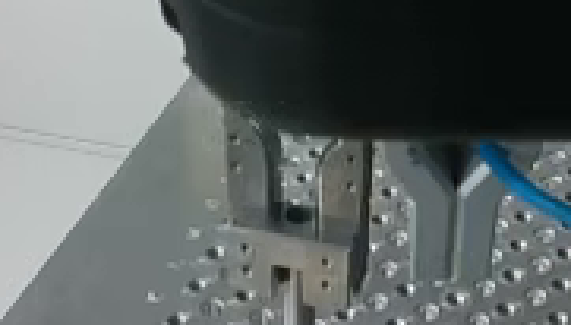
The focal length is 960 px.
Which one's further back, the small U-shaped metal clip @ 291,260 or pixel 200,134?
Pixel 200,134.
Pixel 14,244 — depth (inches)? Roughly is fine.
57 in.
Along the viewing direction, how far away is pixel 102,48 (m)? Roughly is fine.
1.48 m.
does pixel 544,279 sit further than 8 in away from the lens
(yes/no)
Yes.
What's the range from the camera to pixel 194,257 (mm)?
395 mm.
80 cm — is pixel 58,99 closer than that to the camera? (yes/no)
No.
